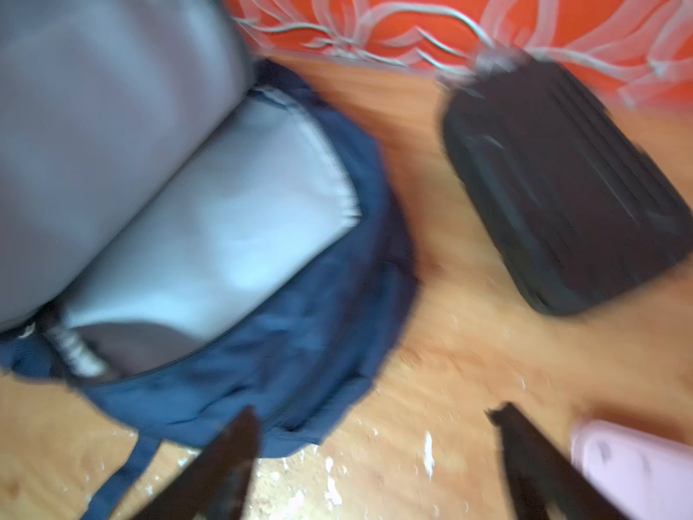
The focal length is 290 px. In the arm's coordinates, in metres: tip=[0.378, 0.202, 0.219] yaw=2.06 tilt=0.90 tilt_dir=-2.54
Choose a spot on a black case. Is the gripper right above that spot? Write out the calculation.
Black case: pixel (589, 221)
Spot straight below the gripper: (406, 400)
Gap right in the picture ≈ 0.164 m
Gap up in the picture ≈ 0.127 m
Picture right, in the arm's axes = (cos(yaw), sin(yaw)) = (cos(2.06), sin(2.06)) = (-0.470, 0.883)
Picture up, in the arm's axes = (-sin(yaw), cos(yaw)) = (-0.883, -0.470)
Move = gap right * picture right + gap up * picture up = 0.164 * (-0.470, 0.883) + 0.127 * (-0.883, -0.470) = (-0.189, 0.085) m
Target = tip + move = (0.378, 0.202) + (-0.189, 0.085) = (0.189, 0.287) m
Length of the move = sqrt((-0.189)^2 + 0.085^2) = 0.207 m
Lined up (within 0.02 m)? 0.207 >= 0.02, so no
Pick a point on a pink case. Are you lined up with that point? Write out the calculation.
Pink case: pixel (658, 479)
Spot straight below the gripper: (406, 400)
Gap right in the picture ≈ 0.187 m
Gap up in the picture ≈ -0.051 m
Picture right, in the arm's axes = (cos(yaw), sin(yaw)) = (cos(2.06), sin(2.06)) = (-0.470, 0.883)
Picture up, in the arm's axes = (-sin(yaw), cos(yaw)) = (-0.883, -0.470)
Move = gap right * picture right + gap up * picture up = 0.187 * (-0.470, 0.883) + (-0.051) * (-0.883, -0.470) = (-0.043, 0.189) m
Target = tip + move = (0.378, 0.202) + (-0.043, 0.189) = (0.335, 0.391) m
Length of the move = sqrt((-0.043)^2 + 0.189^2) = 0.194 m
Lined up (within 0.02 m)? 0.194 >= 0.02, so no
